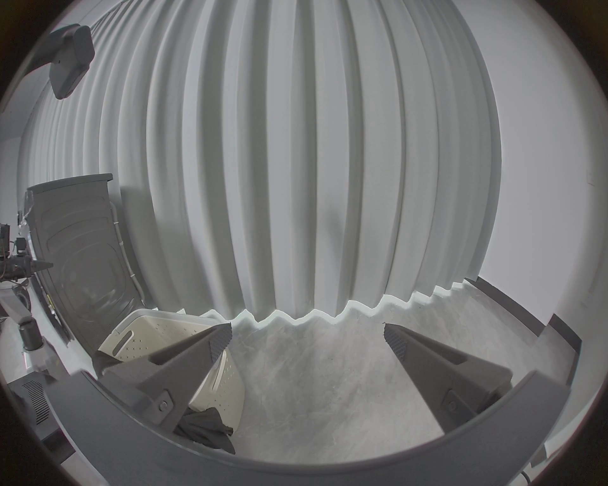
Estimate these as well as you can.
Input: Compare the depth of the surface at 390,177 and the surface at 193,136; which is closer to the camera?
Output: the surface at 193,136
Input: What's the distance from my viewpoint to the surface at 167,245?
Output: Close to 63.0 centimeters.
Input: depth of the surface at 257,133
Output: 56.8 centimeters from the camera.
